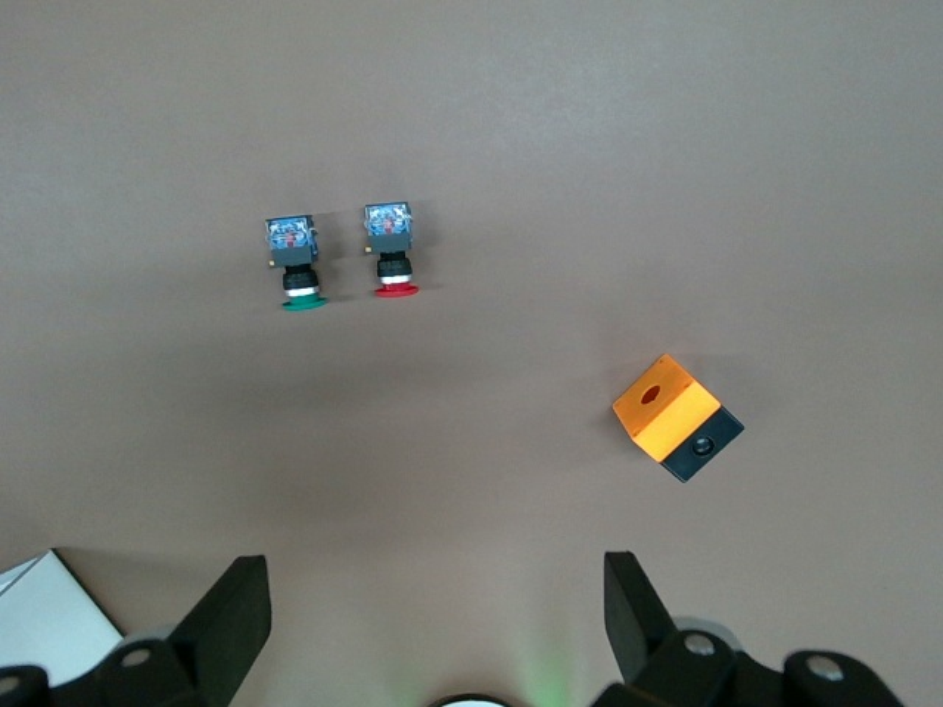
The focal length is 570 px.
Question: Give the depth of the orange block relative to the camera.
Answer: 47.4 centimeters

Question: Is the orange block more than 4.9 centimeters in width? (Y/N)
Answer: Y

